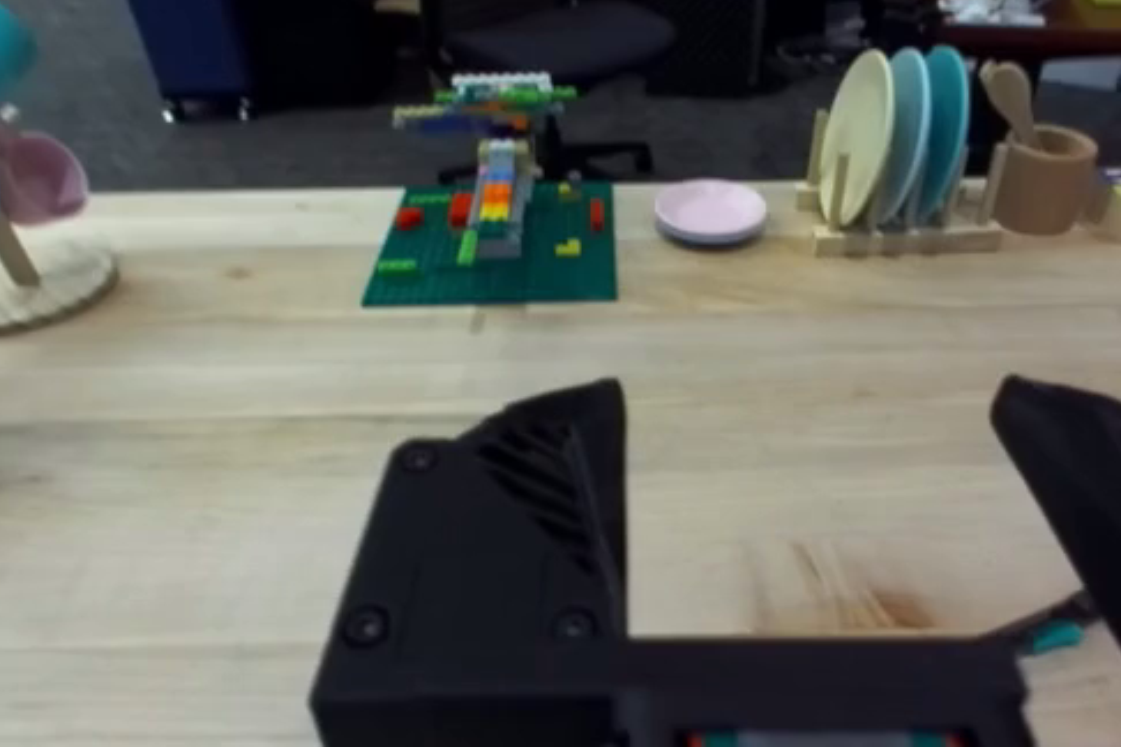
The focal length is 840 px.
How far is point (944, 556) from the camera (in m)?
0.366
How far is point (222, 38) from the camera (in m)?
2.937
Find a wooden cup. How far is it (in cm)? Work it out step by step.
Position in the image: (1039, 183)
Edge pixels: (1030, 235), (1052, 126)
Size in the image = √((1052 − 1030)² + (235 − 126)²) = 111 px
Real size ≈ 8.1 cm
Depth = focal length × real size / size in the image = 840 × 8.1 / 111 = 61.3 cm
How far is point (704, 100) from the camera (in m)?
3.257
